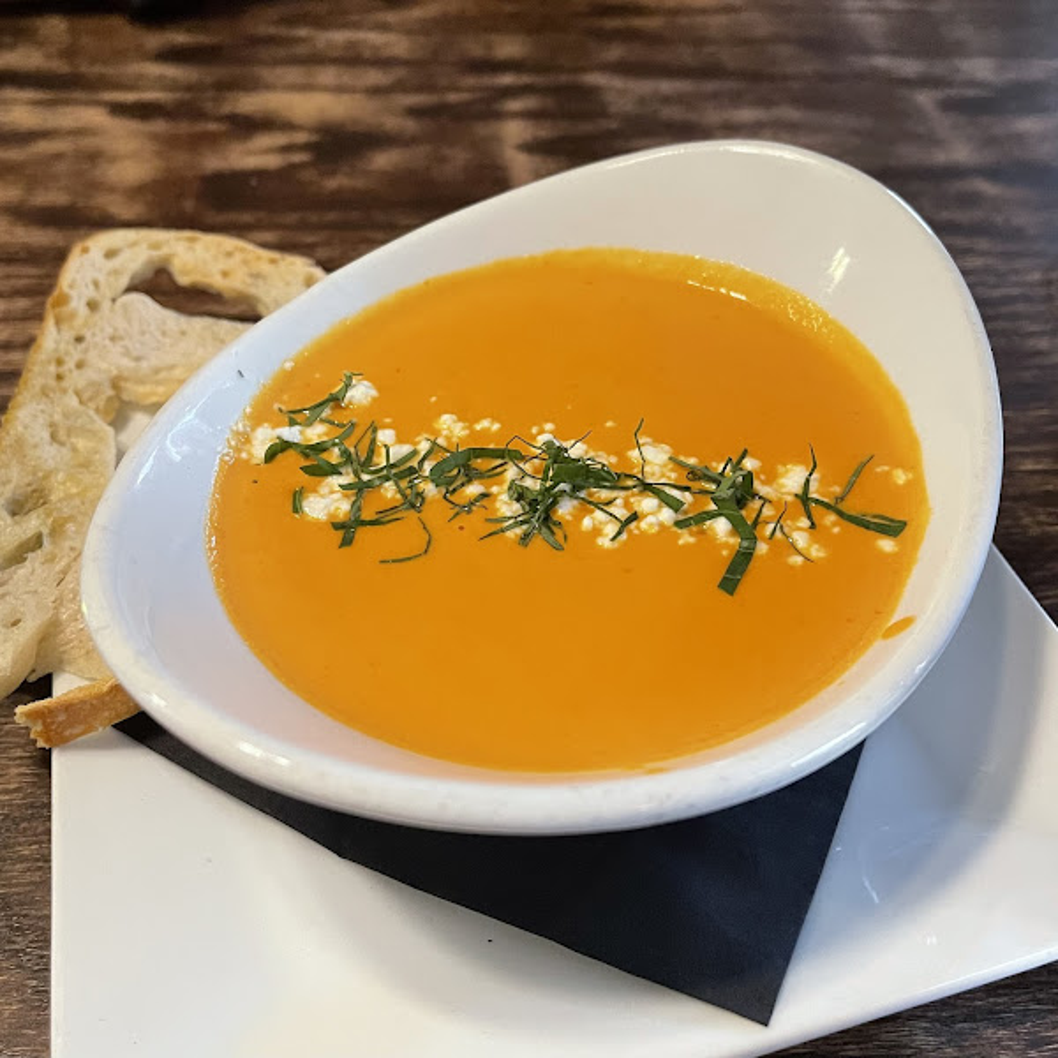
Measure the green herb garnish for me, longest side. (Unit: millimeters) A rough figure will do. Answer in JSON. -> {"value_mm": 131}
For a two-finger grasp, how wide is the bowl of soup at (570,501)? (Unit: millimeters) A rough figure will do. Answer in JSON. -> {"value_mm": 129}
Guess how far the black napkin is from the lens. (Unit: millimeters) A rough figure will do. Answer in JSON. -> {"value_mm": 309}
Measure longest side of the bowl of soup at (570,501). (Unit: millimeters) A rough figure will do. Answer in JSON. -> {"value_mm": 187}
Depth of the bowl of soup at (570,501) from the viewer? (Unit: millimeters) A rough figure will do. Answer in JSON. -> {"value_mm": 341}
